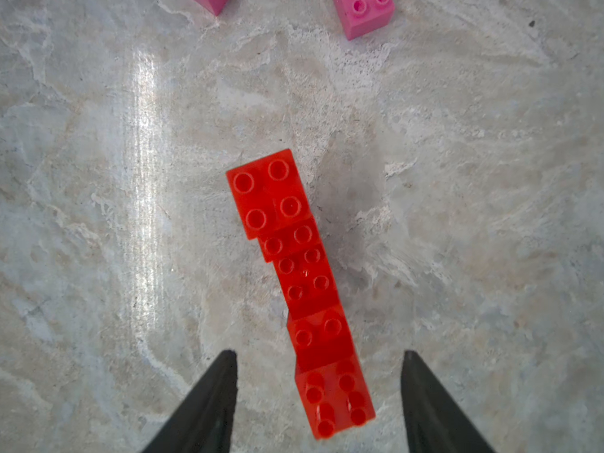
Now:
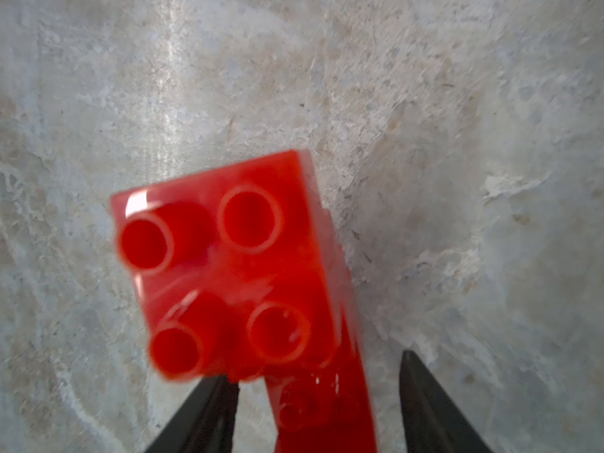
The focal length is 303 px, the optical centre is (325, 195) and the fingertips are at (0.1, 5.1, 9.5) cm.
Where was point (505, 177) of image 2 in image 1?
[394, 164]
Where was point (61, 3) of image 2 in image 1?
[138, 101]
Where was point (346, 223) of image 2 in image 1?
[313, 202]
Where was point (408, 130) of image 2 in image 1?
[339, 145]
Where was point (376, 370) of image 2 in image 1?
[343, 290]
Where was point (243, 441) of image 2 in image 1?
[265, 356]
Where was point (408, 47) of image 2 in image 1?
[333, 103]
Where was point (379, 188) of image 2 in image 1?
[328, 179]
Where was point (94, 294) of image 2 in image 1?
[161, 273]
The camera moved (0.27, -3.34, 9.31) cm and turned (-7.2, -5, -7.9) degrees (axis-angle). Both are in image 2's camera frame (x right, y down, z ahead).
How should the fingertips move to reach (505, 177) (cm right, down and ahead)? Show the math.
Same point in image 1: (394, 164)
Lens distortion: small
Without the rotation = (394, 164) rotated by (7.2, 5, 7.9) degrees = (431, 136)
Shift in x = 431 - 505 = -74 px
Pixels from centre = 431 - 325 = 106 px
Depth = (focal length * move right - pixels from centre * move ahead) / shift = (303 * 0.27 - 106 * 9.31) / (-74) = (81.81 - 986.86) / (-74) = -905.05 / (-74) = 12.2 cm
Right of the camera = (x - centre x) * depth / focal length = (505 - 325) * 12.2 / 303 = 7.2 cm
Down from the camera = (y - centre y) * depth / focal length = (177 - 195) * 12.2 / 303 = -0.7 cm
Offset = (right, down, depth) - fingertips = (7.2, -0.7, 12.2) - (0.1, 5.1, 9.5) = (7.1, -5.8, 2.7) cm
Between the fingers? no
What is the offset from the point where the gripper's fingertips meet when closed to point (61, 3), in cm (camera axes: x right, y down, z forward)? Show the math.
Same point in image 1: (138, 101)
Lens distortion: small
Without the rotation = (138, 101) rotated by (7.2, 5, 7.9) degrees = (181, 39)
Shift in x = 181 - 61 = 120 px
Pixels from centre = 181 - 325 = -144 px
Depth = (focal length * move right - pixels from centre * move ahead) / shift = (303 * 0.27 - (-144) * 9.31) / 120 = (81.81 - (-1340.64)) / 120 = 1422.45 / 120 = 11.9 cm
Right of the camera ≈ -10.4 cm
Down from the camera ≈ -7.1 cm
Offset = (right, down, depth) - fingertips = (-10.4, -7.1, 11.9) - (0.1, 5.1, 9.5) = (-10.5, -12.2, 2.4) cm
Between the fingers? no
